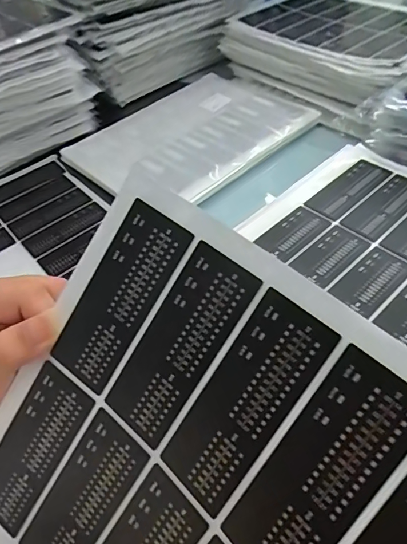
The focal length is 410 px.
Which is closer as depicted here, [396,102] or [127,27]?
[396,102]

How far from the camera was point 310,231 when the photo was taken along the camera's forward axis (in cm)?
34.9

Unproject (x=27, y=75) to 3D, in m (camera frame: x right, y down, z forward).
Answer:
(-0.190, -0.212, 0.439)

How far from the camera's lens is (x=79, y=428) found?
0.206 meters

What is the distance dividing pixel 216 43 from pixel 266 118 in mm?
179

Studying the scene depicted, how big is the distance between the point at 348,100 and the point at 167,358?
1.407 feet

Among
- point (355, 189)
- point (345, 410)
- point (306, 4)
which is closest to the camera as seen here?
point (345, 410)

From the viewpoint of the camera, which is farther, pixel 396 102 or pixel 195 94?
pixel 195 94

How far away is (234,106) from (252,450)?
0.498m

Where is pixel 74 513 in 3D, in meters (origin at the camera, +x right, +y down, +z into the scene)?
(-0.065, 0.121, 0.205)

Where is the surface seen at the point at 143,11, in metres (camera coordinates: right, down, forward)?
(-0.079, -0.339, 0.530)

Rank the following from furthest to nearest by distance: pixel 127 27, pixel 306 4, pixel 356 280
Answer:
1. pixel 306 4
2. pixel 127 27
3. pixel 356 280

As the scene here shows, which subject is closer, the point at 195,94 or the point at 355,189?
the point at 355,189

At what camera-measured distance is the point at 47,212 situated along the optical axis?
1.484 ft

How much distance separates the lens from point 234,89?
1.960 feet

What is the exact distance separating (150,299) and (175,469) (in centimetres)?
7.7

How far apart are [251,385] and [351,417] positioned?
0.041 m

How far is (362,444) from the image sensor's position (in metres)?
0.144

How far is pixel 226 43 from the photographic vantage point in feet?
1.988

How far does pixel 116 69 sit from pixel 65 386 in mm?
492

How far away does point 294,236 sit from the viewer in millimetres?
346

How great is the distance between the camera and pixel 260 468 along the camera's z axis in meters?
0.163

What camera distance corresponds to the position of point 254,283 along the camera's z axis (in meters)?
0.174
